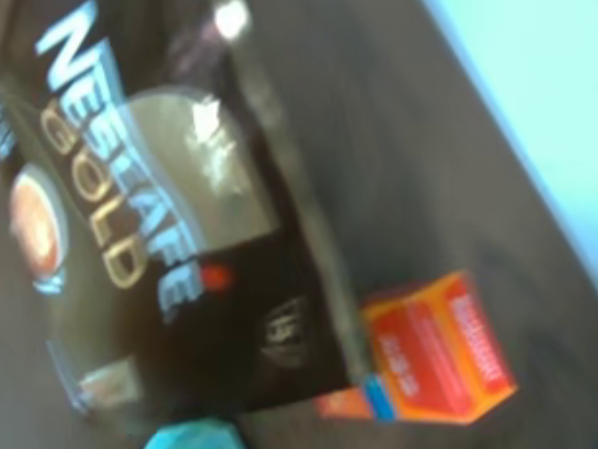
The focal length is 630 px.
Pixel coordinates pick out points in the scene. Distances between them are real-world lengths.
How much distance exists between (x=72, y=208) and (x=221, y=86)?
10.2cm

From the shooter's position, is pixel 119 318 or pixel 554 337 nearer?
pixel 119 318

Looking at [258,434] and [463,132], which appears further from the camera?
[463,132]

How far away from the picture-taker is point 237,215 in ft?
0.728

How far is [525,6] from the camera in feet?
1.684

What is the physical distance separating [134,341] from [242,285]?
7.0 centimetres

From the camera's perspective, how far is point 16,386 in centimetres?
34.3

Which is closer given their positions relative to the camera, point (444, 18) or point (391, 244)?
point (391, 244)

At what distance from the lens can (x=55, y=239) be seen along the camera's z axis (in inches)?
11.38

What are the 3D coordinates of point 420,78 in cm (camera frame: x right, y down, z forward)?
(10.3, -12.4, 54.5)

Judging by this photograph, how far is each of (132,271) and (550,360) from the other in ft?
1.333

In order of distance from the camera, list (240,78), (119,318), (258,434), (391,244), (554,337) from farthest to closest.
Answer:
1. (554,337)
2. (391,244)
3. (258,434)
4. (119,318)
5. (240,78)

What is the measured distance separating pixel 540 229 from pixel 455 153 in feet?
0.359

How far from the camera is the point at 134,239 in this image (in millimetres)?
256

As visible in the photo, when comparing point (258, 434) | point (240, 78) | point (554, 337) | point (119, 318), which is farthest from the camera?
point (554, 337)

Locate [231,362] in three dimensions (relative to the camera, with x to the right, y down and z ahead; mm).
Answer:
(-25, 51, 230)

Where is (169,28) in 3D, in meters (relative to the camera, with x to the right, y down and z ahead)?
(-0.046, -0.068, 0.222)

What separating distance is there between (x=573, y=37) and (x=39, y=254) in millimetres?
421

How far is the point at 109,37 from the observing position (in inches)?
9.21

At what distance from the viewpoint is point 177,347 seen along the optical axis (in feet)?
0.814

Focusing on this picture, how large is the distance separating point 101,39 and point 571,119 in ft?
1.376

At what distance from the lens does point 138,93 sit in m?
0.233

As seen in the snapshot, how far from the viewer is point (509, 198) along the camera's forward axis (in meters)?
0.561
